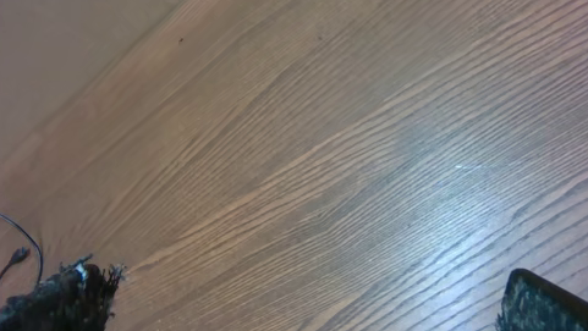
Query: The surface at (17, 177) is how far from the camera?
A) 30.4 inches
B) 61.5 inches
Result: A)
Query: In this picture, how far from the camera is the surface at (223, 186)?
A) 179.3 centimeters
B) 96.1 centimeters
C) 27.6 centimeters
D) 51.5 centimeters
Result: D)
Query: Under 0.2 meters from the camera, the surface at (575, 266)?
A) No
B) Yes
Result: A)
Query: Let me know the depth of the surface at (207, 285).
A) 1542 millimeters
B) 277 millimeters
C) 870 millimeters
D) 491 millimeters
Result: D)
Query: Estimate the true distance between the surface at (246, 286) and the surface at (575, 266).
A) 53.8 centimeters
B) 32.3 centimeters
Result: B)
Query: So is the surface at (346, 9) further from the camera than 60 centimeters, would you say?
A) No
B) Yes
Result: A)
